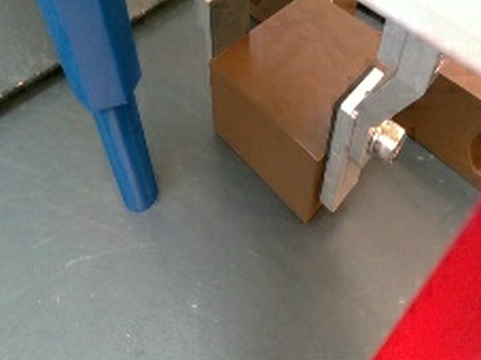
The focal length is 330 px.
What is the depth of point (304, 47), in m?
0.17
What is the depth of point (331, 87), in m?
0.16
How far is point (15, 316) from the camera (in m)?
0.12
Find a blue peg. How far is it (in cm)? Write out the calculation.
Position in the image: (98, 56)
Edges: (64, 72), (135, 45)
Size in the image = sqrt((135 - 64)^2 + (72 - 45)^2) = 76 px
Physical size: about 2.2 cm
Depth = focal length * physical size / size in the image = 330 * 2.2 / 76 = 9.6 cm
